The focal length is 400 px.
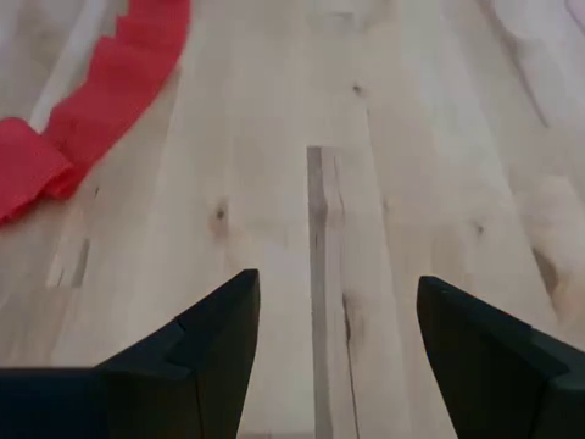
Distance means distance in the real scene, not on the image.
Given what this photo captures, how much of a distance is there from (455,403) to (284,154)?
0.192m

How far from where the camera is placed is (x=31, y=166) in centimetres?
21.3

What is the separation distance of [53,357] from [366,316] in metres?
0.149

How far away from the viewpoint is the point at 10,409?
0.117ft

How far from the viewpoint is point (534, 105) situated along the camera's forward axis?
29.2 cm

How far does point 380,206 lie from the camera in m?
0.235

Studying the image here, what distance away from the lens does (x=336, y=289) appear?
0.205 m

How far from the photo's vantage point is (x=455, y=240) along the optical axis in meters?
0.225

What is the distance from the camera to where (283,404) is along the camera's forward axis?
0.576 ft

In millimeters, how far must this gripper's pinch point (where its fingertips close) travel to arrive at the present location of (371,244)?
117

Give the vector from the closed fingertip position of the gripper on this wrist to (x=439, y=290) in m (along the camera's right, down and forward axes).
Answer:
(0.020, -0.002, -0.017)

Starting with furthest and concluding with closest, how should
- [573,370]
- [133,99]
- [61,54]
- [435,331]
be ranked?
[61,54] → [133,99] → [435,331] → [573,370]

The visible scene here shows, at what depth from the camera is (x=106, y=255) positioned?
0.210 meters

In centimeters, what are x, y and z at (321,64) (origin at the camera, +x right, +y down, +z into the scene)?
(2.2, -12.0, 30.2)

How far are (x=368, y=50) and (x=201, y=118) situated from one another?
148 mm

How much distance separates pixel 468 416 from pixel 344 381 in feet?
0.360

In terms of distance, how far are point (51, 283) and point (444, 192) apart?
226 millimetres

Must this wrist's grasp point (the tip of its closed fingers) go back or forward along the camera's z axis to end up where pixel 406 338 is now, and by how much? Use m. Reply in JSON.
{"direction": "forward", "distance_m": 0.085}

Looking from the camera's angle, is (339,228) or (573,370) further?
(339,228)

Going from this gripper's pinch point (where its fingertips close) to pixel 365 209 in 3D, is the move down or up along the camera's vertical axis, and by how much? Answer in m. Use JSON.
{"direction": "up", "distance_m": 0.025}

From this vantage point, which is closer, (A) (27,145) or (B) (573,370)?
(B) (573,370)

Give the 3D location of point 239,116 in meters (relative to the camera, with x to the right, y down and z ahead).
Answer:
(-0.036, -0.070, 0.268)

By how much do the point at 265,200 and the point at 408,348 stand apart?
113 millimetres

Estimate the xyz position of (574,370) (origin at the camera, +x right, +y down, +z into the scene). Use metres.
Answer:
(0.044, 0.023, 0.059)

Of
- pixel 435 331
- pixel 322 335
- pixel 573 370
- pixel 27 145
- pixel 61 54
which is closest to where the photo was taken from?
pixel 573 370

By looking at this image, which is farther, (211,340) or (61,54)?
(61,54)

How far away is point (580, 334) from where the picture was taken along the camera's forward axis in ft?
0.650
